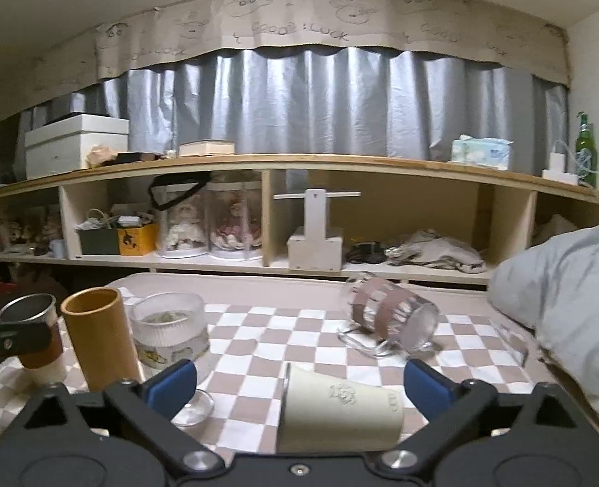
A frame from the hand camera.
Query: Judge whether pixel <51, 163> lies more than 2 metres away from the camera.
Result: no
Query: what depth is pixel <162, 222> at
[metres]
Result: 0.940 metres
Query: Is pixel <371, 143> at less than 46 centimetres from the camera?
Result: no
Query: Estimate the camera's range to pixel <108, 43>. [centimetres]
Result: 104.4 centimetres
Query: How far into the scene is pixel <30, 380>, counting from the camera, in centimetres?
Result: 31.6 centimetres
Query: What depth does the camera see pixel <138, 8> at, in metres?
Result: 1.004 metres
